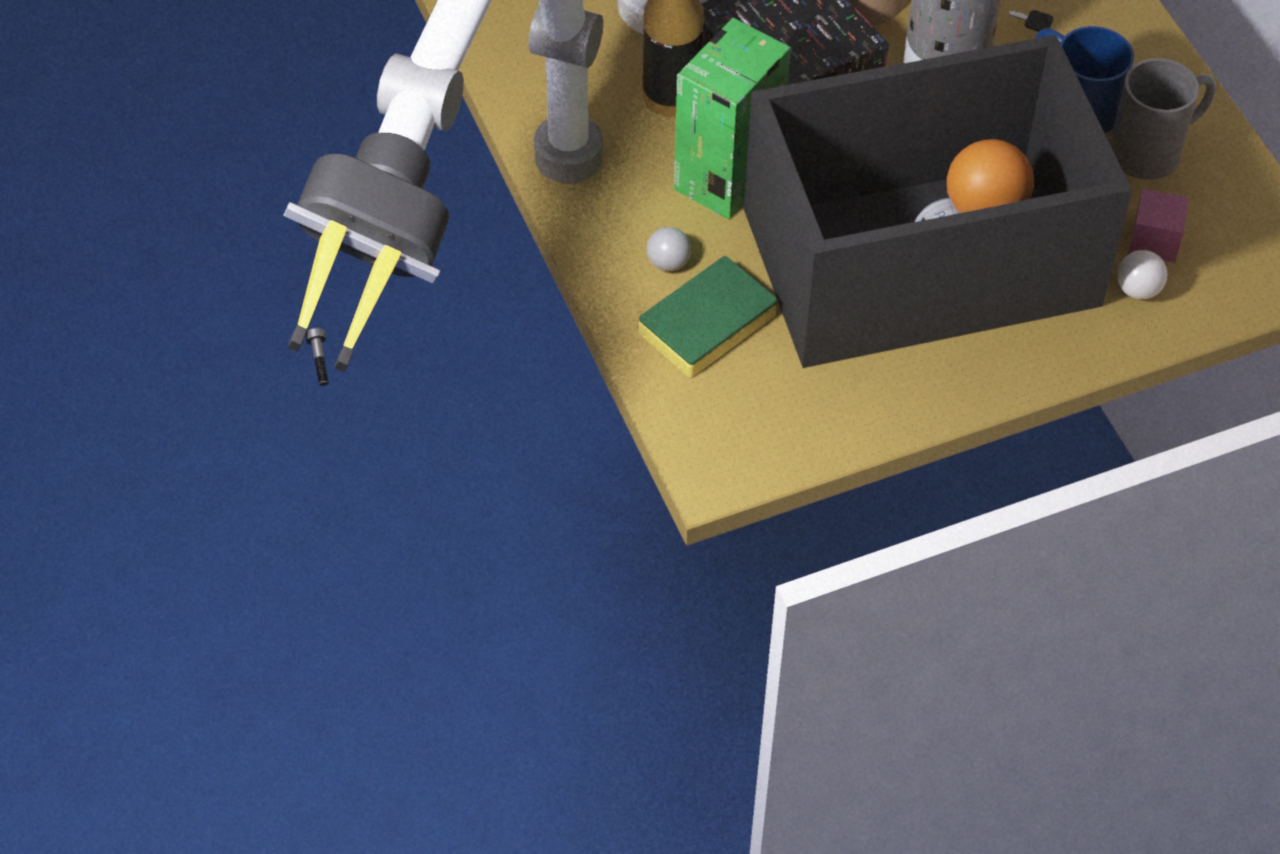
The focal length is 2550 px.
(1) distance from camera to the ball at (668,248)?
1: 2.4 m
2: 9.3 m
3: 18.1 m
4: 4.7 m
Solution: 1: 2.4 m
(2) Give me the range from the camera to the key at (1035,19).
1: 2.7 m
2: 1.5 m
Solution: 1: 2.7 m
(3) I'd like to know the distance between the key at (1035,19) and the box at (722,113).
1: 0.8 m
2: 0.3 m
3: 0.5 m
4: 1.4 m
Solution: 3: 0.5 m
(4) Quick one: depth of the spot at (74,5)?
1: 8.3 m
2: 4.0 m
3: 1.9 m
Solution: 2: 4.0 m
